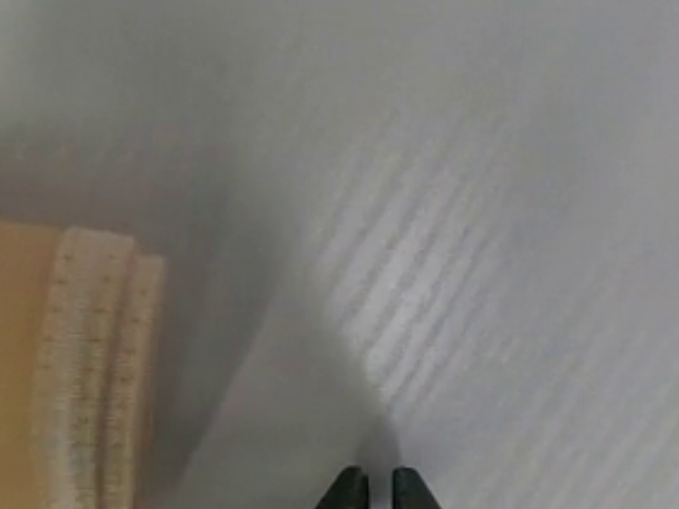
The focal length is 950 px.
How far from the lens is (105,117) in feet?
0.41

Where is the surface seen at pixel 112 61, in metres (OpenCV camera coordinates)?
(-0.028, -0.024, 0.125)

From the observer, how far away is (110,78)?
0.412 ft

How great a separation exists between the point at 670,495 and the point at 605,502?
12 mm

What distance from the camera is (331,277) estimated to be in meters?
0.14

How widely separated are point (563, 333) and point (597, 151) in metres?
0.03

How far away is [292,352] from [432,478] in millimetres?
31

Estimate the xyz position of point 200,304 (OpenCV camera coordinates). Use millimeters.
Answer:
(-19, 7, 135)

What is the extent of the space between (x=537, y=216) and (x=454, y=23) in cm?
3.0

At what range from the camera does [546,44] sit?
0.13 metres

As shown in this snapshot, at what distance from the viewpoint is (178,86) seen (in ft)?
0.42

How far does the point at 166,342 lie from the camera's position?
13.5 cm

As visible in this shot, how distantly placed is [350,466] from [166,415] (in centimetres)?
2.9

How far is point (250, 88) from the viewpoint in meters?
0.13

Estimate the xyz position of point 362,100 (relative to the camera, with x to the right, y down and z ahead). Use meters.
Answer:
(0.003, -0.020, 0.131)

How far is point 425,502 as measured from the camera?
12.3 cm

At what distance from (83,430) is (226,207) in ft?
0.12

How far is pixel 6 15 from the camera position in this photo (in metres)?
0.12
